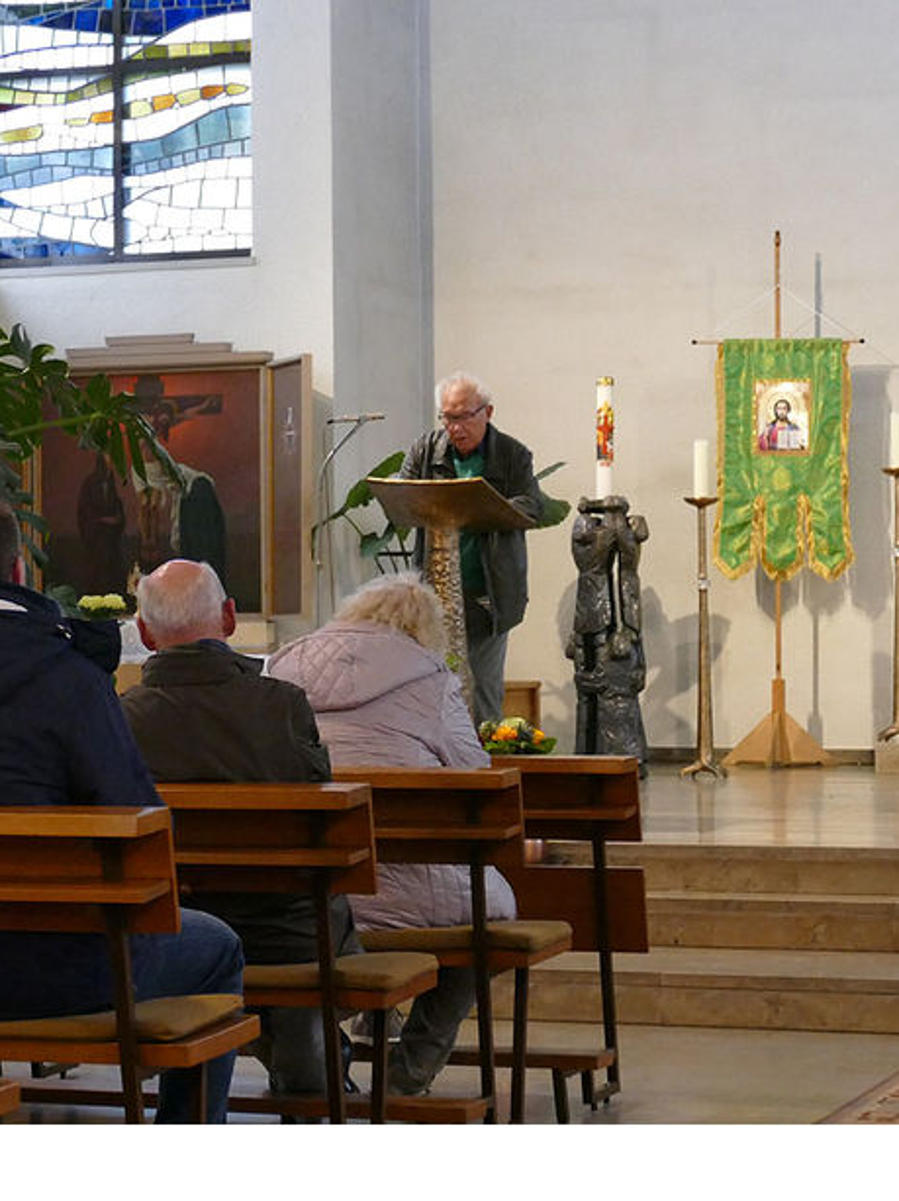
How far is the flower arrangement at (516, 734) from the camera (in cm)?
619.5
